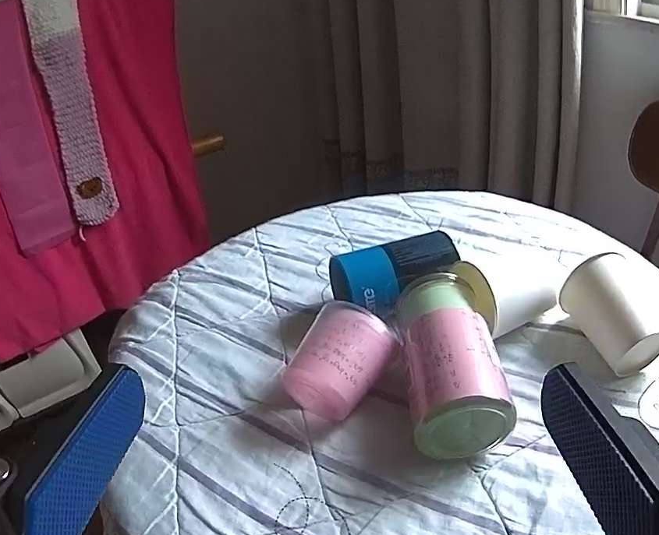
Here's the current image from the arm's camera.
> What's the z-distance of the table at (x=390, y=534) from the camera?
The table at (x=390, y=534) sits about 10.2 inches away.
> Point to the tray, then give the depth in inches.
This photo doesn't show any tray.
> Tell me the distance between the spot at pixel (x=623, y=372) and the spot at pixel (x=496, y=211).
It's about 11.4 inches.
